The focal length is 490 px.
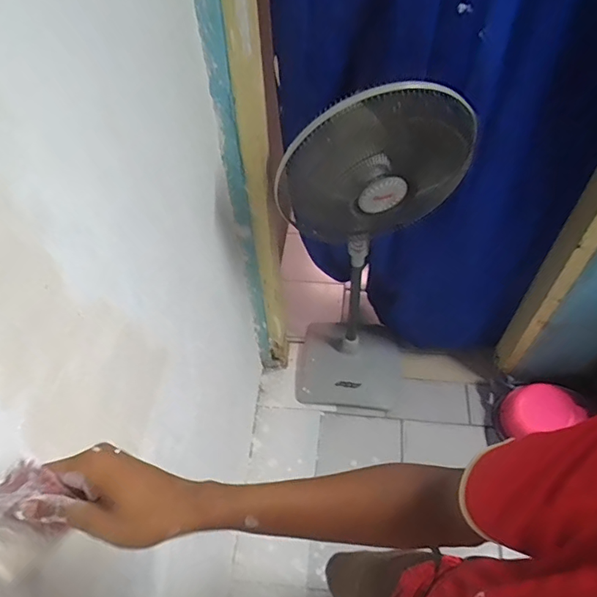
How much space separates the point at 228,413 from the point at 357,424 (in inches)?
18.11

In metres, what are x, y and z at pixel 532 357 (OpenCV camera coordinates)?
(0.841, 0.217, 1.747)

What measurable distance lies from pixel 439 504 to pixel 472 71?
93.3cm

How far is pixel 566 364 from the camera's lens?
167.9 centimetres

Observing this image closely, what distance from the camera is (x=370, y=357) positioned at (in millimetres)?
1791

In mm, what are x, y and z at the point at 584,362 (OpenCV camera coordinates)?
(992, 231, 1692)

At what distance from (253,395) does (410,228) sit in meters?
0.834

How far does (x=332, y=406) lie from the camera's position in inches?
68.26

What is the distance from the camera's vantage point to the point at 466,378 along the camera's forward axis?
1805 mm

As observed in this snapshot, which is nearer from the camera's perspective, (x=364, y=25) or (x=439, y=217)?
(x=364, y=25)

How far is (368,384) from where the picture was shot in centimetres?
175.6

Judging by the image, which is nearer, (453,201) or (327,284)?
(453,201)

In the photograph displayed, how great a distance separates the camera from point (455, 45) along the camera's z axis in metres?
1.001

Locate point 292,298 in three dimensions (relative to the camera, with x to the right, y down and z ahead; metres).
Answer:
(-0.025, 0.008, 2.048)

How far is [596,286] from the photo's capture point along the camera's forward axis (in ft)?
4.841

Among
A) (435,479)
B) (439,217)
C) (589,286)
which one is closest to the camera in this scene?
(435,479)

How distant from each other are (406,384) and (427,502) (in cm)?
139.8

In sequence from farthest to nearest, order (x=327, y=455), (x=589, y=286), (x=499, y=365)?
(x=499, y=365), (x=327, y=455), (x=589, y=286)

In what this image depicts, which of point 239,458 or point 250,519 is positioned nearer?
point 250,519

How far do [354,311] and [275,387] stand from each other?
1.353 ft

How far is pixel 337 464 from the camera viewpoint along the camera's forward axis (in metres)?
1.650

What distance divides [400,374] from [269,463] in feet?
1.893

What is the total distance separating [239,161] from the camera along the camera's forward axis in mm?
1185
